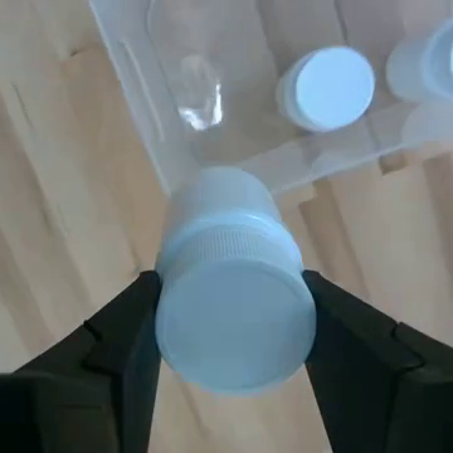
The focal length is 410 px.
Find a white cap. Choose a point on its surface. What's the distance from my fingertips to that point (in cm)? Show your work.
Where the fingertips would meet: at (239, 296), depth ~ 10.9 cm
White cap: at (235, 308), depth ~ 8.9 cm
Forward = object depth - fingertip depth = 8.9 - 10.9 = -2.0 cm
Right of the fingertips ~ -0.3 cm
Down from the fingertips ~ -0.1 cm
Total distance = sqrt(forward**2 + right**2 + down**2) = sqrt((-2.0)**2 + (-0.3)**2 + (-0.1)**2) = 2.0 cm
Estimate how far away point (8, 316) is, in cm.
31.2
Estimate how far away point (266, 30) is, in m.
0.244
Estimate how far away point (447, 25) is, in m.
0.193
